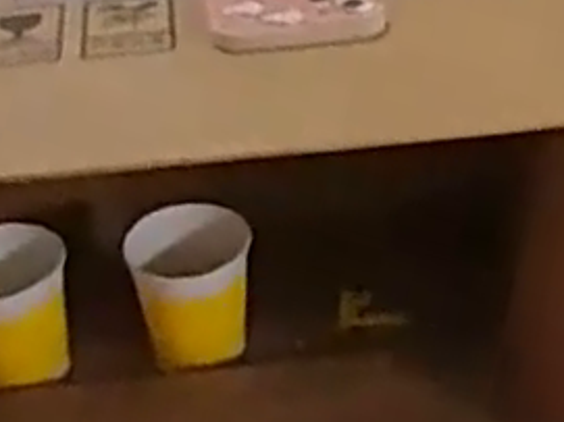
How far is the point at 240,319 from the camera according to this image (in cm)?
80.6

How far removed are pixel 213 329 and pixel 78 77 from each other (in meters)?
0.215

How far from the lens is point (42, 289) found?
0.775 meters

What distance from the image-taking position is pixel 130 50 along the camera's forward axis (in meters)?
0.644

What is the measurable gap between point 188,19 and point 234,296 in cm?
20.1

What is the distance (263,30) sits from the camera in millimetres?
633

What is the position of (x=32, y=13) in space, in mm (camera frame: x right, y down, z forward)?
(-123, -98, 674)

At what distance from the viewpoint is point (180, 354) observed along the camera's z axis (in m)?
0.798

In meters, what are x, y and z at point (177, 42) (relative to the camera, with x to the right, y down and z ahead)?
(-0.049, -0.079, 0.638)

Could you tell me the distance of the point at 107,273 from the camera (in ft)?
2.899

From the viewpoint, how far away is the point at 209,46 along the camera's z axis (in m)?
0.635

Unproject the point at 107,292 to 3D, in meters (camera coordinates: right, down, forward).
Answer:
(-0.113, 0.053, 0.878)

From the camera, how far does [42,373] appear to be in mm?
794

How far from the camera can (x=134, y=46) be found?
64.5 centimetres
